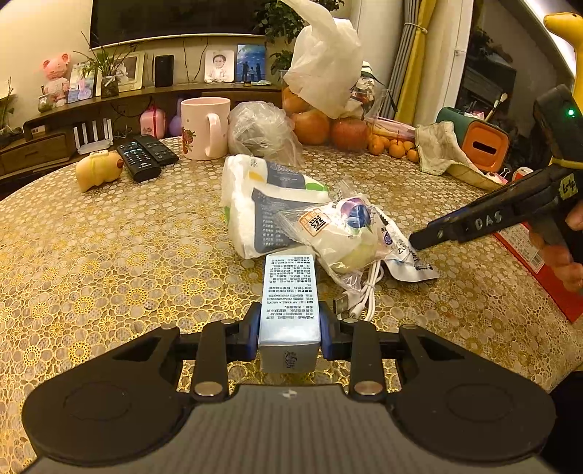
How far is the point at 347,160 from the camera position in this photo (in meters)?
0.489

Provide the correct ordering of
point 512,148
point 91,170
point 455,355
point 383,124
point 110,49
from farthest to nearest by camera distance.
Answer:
point 512,148, point 110,49, point 383,124, point 91,170, point 455,355

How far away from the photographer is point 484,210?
152 mm

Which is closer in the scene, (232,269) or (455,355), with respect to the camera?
(455,355)

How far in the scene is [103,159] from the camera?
303mm

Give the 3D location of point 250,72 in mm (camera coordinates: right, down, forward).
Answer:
(-260, -1151, 1567)

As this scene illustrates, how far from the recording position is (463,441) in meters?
0.036

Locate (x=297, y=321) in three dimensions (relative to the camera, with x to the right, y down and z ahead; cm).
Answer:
(0.4, 3.8, 12.8)

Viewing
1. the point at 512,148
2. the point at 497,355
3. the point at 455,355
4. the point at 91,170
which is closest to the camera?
the point at 455,355

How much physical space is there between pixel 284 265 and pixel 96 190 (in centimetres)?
32.4

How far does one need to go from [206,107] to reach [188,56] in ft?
5.070

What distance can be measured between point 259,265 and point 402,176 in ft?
1.183

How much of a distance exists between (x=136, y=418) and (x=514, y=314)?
32.5cm

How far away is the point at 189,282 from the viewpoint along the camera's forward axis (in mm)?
211

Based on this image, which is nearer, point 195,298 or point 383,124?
point 195,298

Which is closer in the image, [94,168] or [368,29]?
[94,168]

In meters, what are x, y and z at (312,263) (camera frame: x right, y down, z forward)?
(0.014, 0.012, 0.162)

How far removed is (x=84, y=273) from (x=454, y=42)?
6.434 feet

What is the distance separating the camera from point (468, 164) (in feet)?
1.683

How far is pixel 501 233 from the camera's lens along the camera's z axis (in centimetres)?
32.7

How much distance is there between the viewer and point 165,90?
1.252 meters

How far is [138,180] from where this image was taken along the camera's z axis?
33.6 cm

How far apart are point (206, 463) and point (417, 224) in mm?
352
